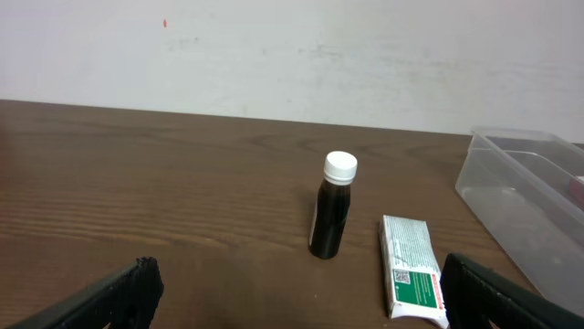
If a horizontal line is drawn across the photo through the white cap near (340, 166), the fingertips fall below it.
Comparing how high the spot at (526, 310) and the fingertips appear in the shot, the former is lower.
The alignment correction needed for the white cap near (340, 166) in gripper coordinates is 4.2 centimeters right and 4.7 centimeters down.
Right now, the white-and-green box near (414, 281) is 21.2 centimeters from the gripper tips.
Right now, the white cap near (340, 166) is 18.0 centimeters from the gripper tips.
